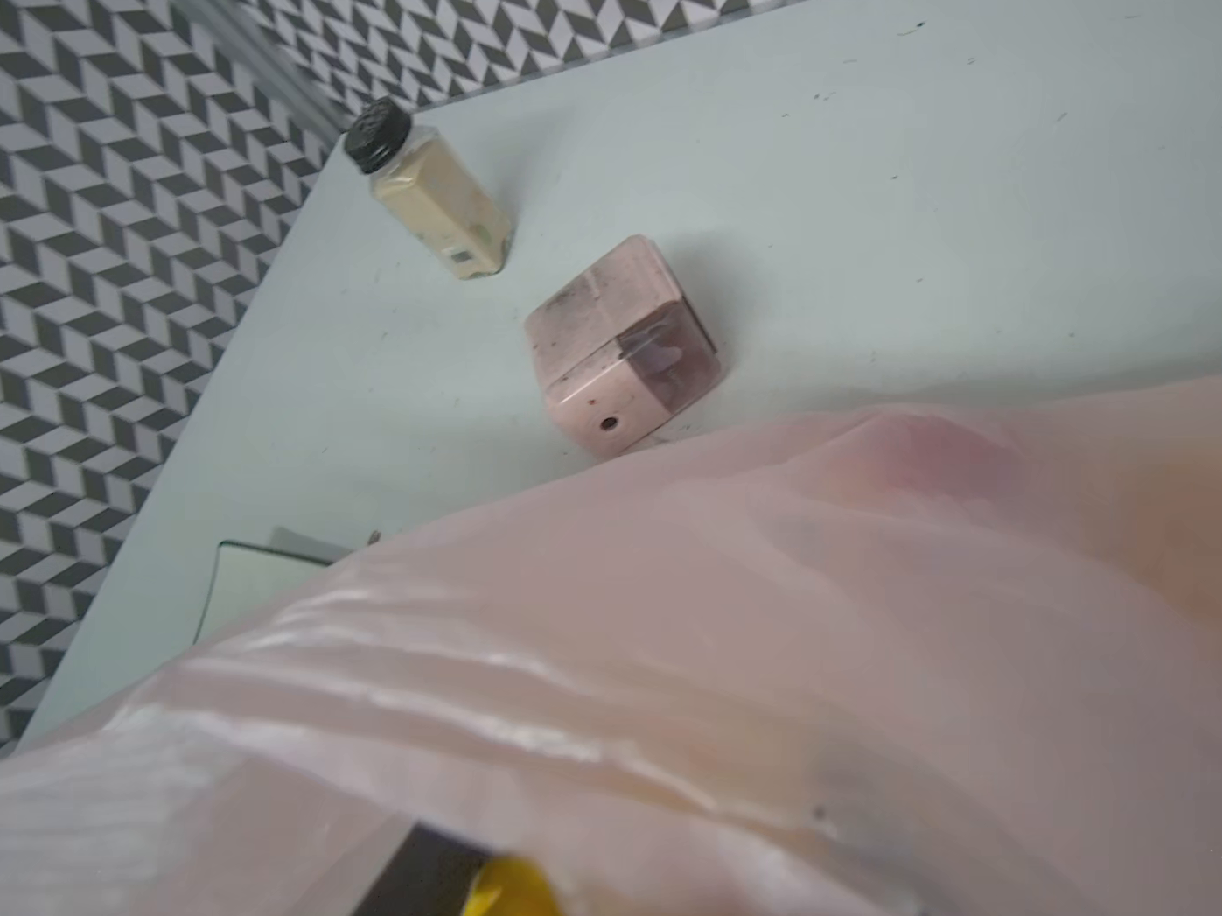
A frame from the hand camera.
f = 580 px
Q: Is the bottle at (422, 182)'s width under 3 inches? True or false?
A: True
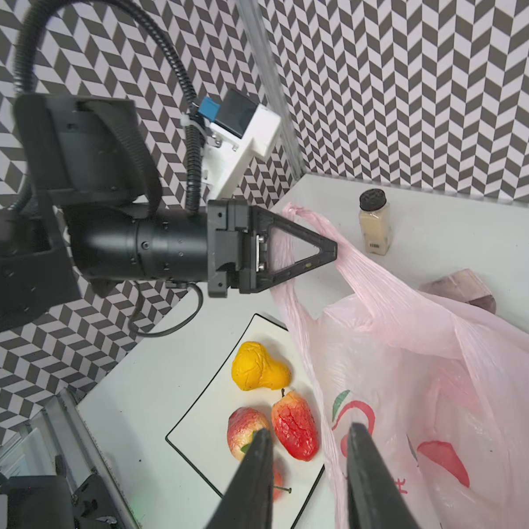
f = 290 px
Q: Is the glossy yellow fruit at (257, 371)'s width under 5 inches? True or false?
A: True
